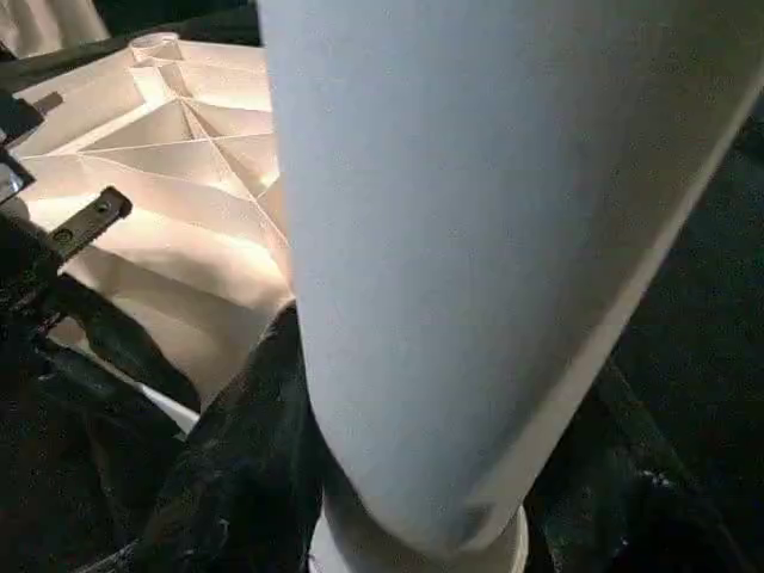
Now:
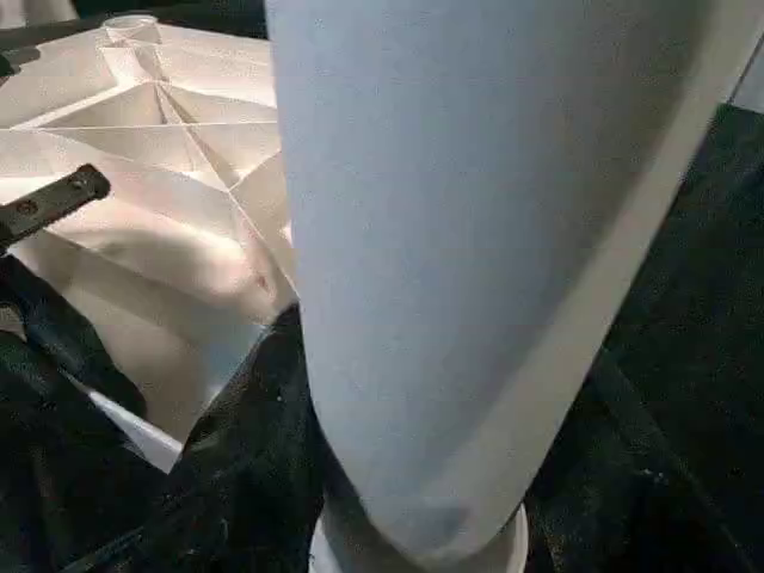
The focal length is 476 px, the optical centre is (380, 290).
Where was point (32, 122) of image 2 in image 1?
[73, 146]
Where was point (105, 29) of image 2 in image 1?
[131, 49]
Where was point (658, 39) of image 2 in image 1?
on the gripper
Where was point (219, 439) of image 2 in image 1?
on the gripper
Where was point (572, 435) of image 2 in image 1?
on the gripper
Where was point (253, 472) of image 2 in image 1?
on the gripper
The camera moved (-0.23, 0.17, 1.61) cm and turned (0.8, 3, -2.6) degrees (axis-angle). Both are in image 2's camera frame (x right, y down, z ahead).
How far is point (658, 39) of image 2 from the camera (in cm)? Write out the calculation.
In image 1: it moves with the camera, so can't triangulate
Estimated depth: about 3.6 cm
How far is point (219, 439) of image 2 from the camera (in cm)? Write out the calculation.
In image 1: it moves with the camera, so can't triangulate
Estimated depth: about 6.4 cm
